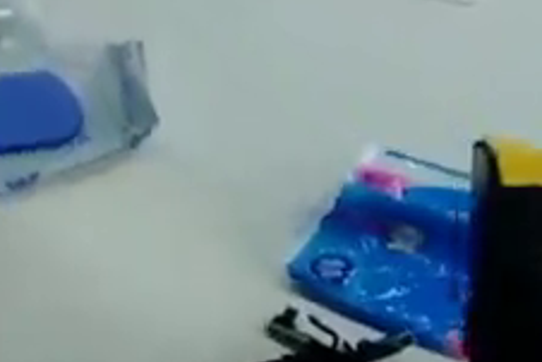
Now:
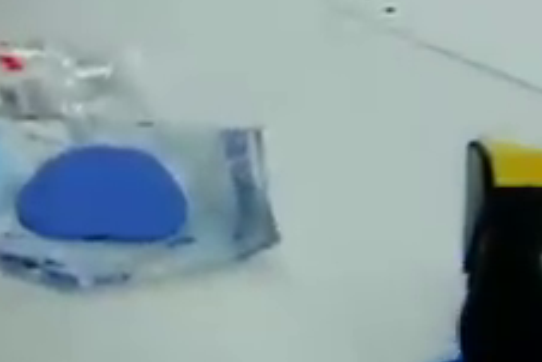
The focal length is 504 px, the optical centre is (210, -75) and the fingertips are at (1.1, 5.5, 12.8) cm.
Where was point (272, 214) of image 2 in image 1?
[152, 103]
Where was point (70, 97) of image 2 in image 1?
out of view
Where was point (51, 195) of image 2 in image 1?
out of view
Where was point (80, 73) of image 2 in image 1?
out of view
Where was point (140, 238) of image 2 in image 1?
[45, 144]
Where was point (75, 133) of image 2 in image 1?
out of view
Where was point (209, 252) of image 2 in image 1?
[103, 146]
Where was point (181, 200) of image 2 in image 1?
[78, 107]
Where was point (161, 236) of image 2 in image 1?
[64, 140]
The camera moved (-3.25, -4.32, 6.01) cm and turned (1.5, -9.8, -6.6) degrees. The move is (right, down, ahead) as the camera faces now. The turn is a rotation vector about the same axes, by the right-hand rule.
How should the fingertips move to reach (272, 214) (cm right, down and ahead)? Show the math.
Match in image 1: (152, 103)
Lens distortion: too large to triangulate
Estimated depth ~ 24.9 cm
Right of the camera ~ 3.5 cm
Down from the camera ~ 16.3 cm
Offset = (right, down, depth) - fingertips = (3.5, 16.3, 24.9) - (1.1, 5.5, 12.8) = (2.4, 10.8, 12.1) cm
If I closed now, would that point be between the fingertips? no
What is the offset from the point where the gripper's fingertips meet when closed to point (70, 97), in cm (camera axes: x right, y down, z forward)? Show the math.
Match in image 1: out of view, so can't triangulate
Estimated depth ~ 35.1 cm
Right of the camera ~ -10.5 cm
Down from the camera ~ 12.8 cm
Offset = (right, down, depth) - fingertips = (-10.5, 12.8, 35.1) - (1.1, 5.5, 12.8) = (-11.6, 7.3, 22.3) cm
If I closed now, would that point be between the fingertips? no
